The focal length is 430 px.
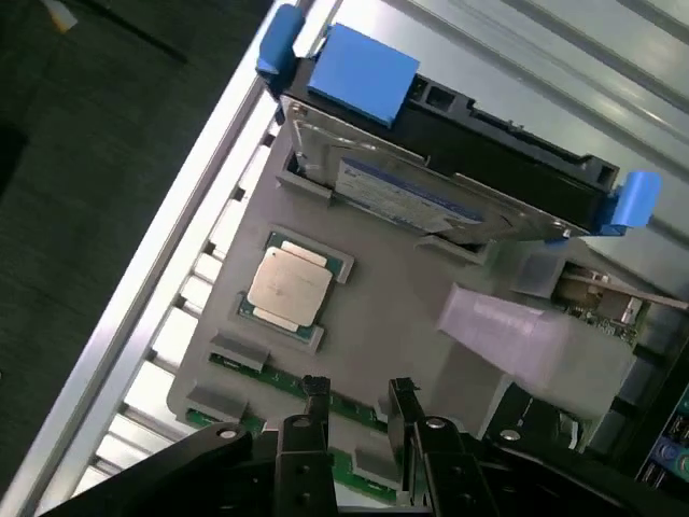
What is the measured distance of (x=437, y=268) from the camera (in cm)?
27.0

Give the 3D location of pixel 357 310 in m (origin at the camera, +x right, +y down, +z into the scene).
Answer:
(0.009, 0.030, 0.269)

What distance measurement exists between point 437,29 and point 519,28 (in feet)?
0.183

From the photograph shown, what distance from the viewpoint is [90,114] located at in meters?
1.085

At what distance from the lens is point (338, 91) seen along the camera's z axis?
0.115 meters

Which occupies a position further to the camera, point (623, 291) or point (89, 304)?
point (89, 304)

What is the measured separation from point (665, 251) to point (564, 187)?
0.231m

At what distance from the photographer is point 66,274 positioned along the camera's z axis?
109.1cm

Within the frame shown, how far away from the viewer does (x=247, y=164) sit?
0.272 meters

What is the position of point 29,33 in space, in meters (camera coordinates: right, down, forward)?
(-0.807, -0.590, 1.080)

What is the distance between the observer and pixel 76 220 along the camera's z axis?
1.089 meters

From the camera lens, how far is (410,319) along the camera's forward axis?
10.64 inches

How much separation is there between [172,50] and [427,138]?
1185 millimetres

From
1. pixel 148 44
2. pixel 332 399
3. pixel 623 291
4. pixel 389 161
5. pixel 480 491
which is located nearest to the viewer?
pixel 480 491

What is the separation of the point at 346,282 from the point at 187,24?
43.87 inches

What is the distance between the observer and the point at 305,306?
0.836ft

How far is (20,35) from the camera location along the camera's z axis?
1.079 meters

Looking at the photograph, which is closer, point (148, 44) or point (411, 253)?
point (411, 253)

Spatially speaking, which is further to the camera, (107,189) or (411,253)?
(107,189)

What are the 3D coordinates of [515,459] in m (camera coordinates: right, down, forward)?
(0.040, 0.045, 0.097)

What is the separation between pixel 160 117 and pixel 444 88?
1138 millimetres

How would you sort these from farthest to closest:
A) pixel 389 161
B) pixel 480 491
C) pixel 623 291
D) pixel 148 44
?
1. pixel 148 44
2. pixel 623 291
3. pixel 389 161
4. pixel 480 491

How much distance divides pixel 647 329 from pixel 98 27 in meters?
1.330
